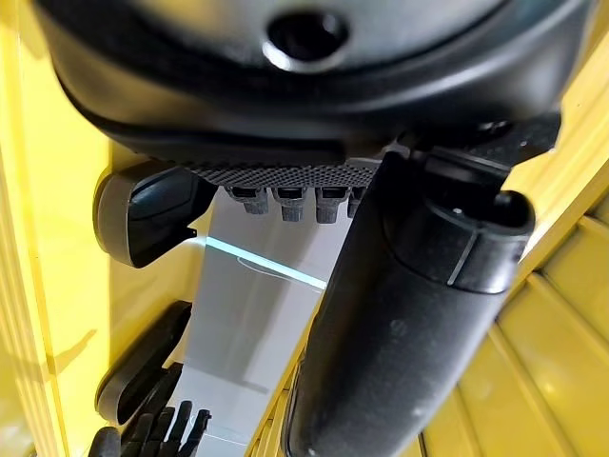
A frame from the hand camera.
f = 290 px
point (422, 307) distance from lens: 6 cm
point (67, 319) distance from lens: 36 cm
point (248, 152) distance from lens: 7 cm
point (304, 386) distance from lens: 9 cm
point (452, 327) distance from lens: 6 cm
